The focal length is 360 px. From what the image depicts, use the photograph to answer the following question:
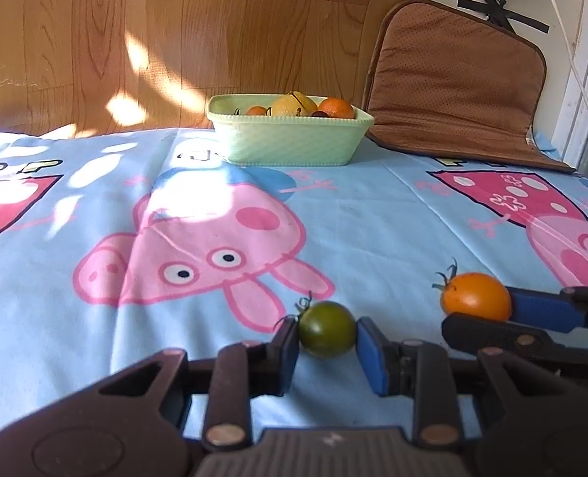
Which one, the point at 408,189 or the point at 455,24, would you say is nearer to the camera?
the point at 408,189

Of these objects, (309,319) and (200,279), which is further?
(200,279)

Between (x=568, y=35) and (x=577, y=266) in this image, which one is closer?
(x=577, y=266)

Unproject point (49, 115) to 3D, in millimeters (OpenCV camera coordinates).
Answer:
(-395, -194, 456)

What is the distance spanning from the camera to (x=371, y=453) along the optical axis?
5.3 cm

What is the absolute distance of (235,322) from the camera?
18.1 cm

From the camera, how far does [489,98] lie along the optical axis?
561 mm

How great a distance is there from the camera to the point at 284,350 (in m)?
0.12

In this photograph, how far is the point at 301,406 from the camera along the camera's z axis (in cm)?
14.3

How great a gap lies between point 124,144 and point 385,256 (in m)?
0.35

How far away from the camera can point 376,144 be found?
18.93 inches

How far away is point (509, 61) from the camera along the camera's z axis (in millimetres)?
522

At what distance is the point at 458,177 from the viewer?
0.39m

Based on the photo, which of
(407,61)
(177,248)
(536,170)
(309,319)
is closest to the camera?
(309,319)

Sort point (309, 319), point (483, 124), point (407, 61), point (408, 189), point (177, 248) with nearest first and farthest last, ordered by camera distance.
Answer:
point (309, 319)
point (177, 248)
point (408, 189)
point (407, 61)
point (483, 124)

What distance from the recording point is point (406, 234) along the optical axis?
0.27 metres

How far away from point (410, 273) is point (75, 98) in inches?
21.32

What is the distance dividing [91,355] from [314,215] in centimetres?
18.9

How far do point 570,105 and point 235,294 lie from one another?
810 mm

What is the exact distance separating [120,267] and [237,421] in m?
0.17

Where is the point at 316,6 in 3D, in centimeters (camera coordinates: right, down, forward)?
(2.4, -33.9, 44.8)

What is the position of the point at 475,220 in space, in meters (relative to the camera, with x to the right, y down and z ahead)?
(0.161, -0.017, 0.294)

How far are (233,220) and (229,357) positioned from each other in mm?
179
